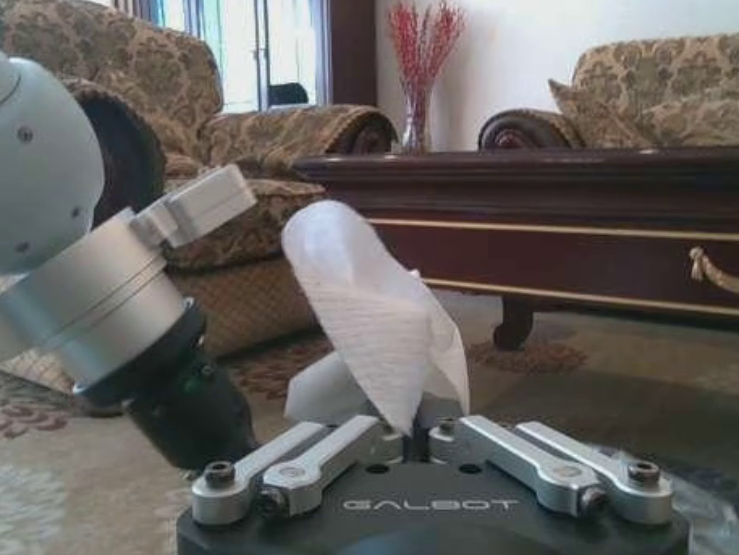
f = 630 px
**How far are the table seen at x=644, y=219 and pixel x=59, y=518 from each other?**
Best guess: 0.91 m.

**How far away from the viewer does pixel x=59, y=518 sit?**
0.92 m, roughly.

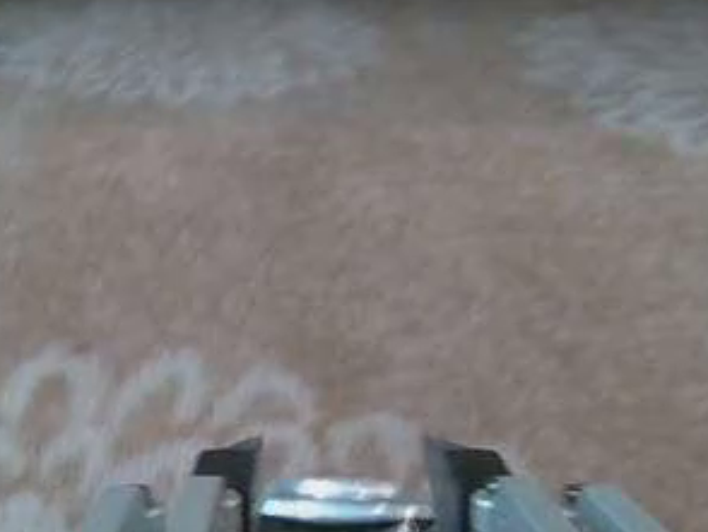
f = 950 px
**How far are pixel x=184, y=203 and pixel x=617, y=181 from each other?**
Best guess: 0.25 m.

**How far away from the viewer does pixel x=184, y=203 sit?**
0.51 m, roughly.

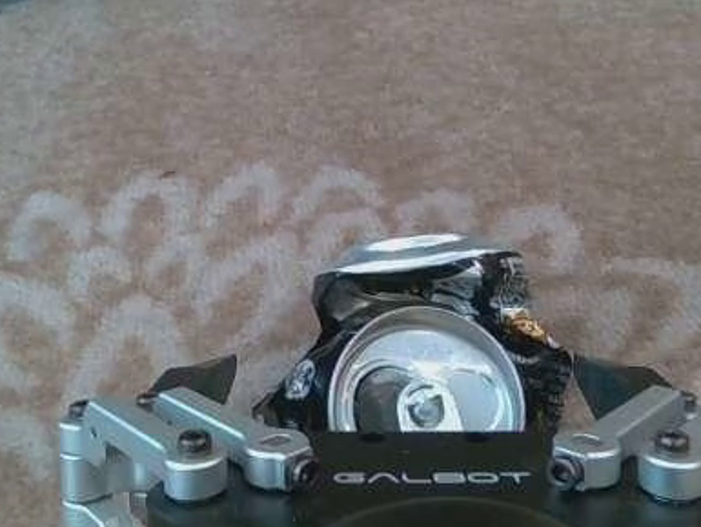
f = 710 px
**How far are pixel x=386, y=146 and the crushed silver-dark can seen at x=417, y=309 from each other?**
Best guess: 0.16 m.

**How far away from the viewer does pixel x=485, y=219 sit?**
0.29 m, roughly.

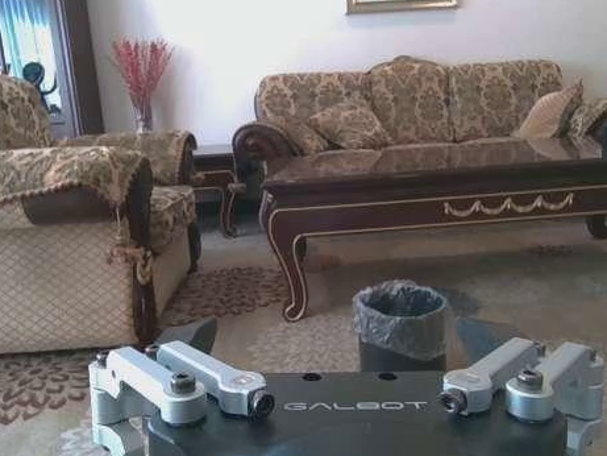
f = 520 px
**How far are the trash bin seen at x=403, y=326 and the table seen at x=494, y=182 from each other?**
Best guess: 0.82 m.

**How far away from the viewer does pixel x=41, y=335 sit?**
1.61 m, roughly.

